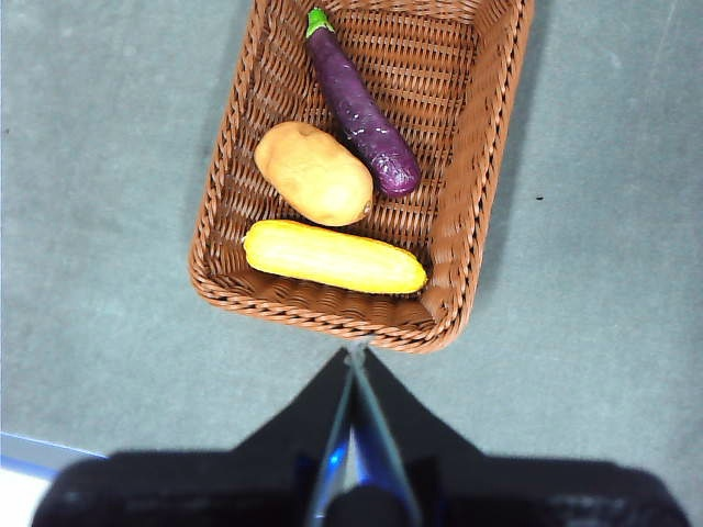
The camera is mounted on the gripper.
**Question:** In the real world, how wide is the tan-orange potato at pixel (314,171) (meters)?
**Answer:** 0.053 m

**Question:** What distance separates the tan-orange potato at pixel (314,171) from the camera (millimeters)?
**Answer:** 325 mm

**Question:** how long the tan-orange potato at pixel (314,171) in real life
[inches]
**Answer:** 3.5 in

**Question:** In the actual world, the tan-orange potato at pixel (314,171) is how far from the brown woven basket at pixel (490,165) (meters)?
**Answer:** 0.115 m

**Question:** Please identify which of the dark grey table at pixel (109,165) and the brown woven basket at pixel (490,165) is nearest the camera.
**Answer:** The brown woven basket

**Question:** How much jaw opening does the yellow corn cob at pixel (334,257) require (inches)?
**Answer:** 1.5 in

